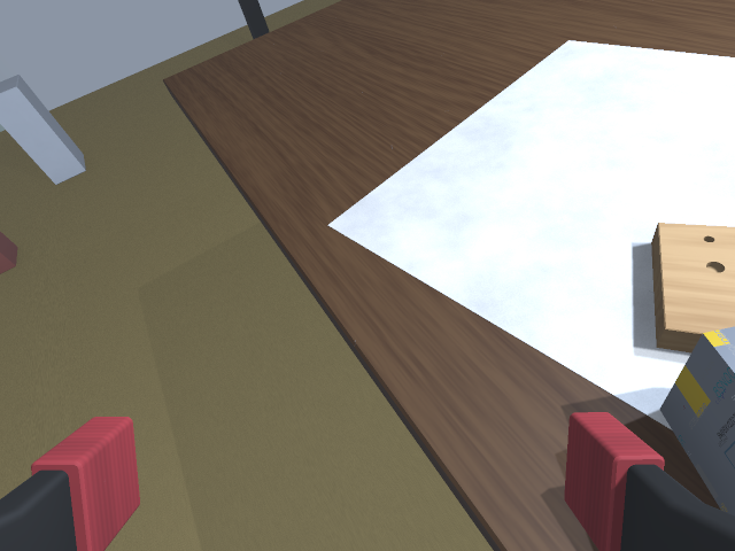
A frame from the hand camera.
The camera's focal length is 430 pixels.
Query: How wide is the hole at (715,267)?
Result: about 0.3 in
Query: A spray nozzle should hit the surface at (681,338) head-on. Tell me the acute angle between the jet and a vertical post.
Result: about 90 deg
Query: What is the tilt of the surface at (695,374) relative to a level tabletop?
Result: about 90 deg
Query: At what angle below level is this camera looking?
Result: about 45 deg
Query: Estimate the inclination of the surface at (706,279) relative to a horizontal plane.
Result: about 0 deg
